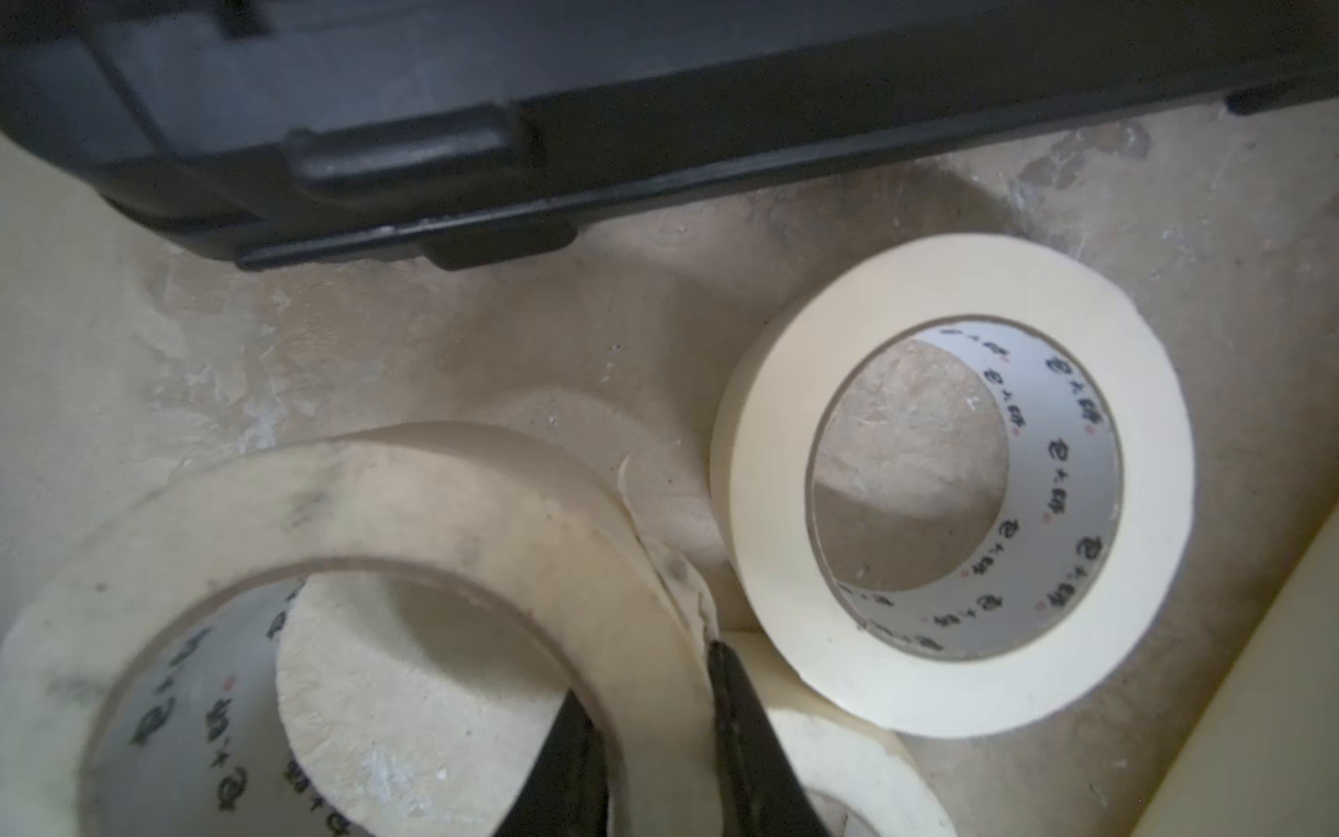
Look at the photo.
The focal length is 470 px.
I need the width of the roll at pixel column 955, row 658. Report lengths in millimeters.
About 117 millimeters across.
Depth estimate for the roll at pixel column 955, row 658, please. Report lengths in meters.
Looks like 0.119 meters.
